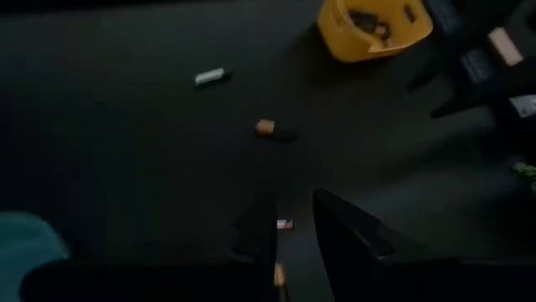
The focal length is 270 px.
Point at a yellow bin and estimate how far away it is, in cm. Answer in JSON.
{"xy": [354, 46], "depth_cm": 35.0}
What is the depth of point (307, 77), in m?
0.357
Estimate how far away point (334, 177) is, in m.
0.323
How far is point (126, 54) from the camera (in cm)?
28.3
